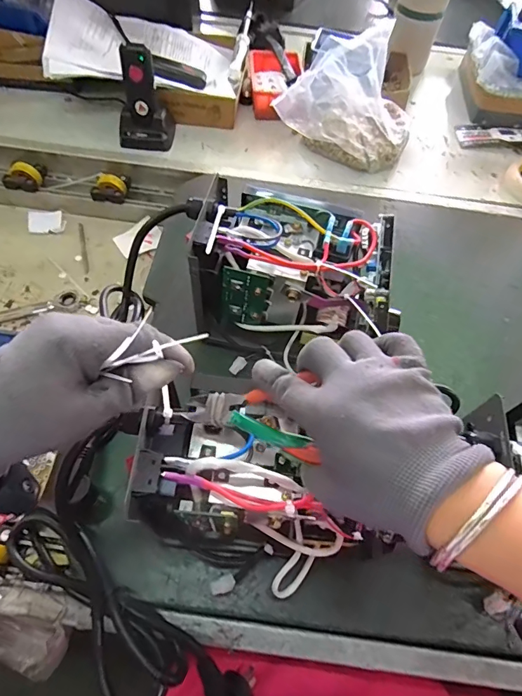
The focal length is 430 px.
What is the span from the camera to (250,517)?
1.231ft

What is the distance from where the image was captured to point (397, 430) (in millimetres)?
219

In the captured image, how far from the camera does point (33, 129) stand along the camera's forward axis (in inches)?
30.28

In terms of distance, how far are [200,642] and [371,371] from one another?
0.31 metres

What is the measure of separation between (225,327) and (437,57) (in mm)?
860

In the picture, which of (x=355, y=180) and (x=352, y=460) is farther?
(x=355, y=180)

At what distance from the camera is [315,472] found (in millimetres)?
258

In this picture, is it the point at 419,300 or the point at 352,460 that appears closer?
the point at 352,460

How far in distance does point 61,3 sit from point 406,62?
0.63 m

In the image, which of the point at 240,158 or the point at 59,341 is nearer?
the point at 59,341

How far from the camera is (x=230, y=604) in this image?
0.40m

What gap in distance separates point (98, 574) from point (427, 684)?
408 millimetres

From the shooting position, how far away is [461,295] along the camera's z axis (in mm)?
604

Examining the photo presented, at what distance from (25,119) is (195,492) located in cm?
78.9

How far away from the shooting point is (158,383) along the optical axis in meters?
0.26

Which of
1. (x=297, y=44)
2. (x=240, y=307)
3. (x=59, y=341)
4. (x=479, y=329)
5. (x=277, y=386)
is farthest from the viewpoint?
(x=297, y=44)

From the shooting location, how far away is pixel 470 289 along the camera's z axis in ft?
2.00

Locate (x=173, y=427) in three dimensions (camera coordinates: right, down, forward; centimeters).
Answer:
(-7.2, 6.5, 35.0)

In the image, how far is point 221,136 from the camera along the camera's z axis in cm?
75.9

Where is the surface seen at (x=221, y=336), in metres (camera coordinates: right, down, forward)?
(-0.047, -0.014, 0.513)

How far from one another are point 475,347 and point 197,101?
0.60 m

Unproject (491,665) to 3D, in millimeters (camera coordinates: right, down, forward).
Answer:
(208, 287, 385)

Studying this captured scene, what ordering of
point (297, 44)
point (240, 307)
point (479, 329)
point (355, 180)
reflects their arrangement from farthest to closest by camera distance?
point (297, 44)
point (355, 180)
point (479, 329)
point (240, 307)
